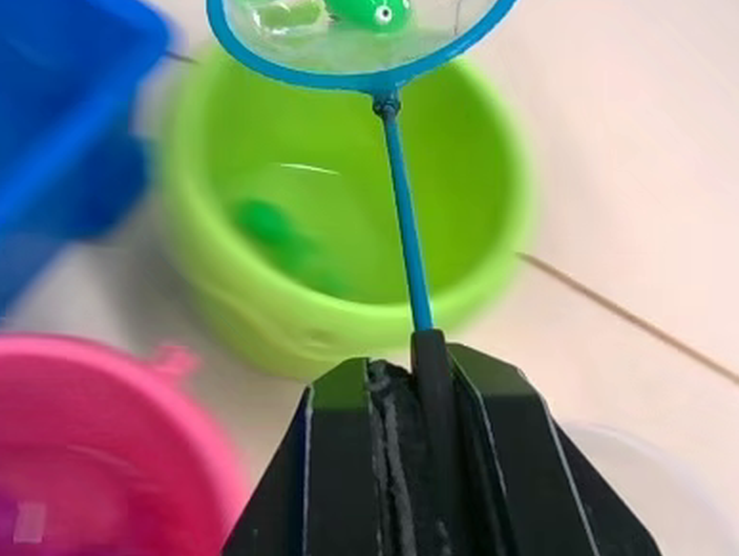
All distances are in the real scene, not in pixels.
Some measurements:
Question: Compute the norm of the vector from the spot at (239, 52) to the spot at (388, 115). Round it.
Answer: Looks like 4 cm.

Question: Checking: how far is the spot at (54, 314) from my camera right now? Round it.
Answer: Around 25 cm.

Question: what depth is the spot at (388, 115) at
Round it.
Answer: Maybe 17 cm.

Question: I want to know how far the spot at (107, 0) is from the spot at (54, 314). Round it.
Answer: Roughly 10 cm.

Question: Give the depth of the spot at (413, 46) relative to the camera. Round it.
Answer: 17 cm from the camera.

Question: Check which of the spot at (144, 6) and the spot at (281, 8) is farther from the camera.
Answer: The spot at (144, 6) lies farther out.

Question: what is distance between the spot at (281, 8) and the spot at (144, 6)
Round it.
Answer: Estimated: 7 cm.

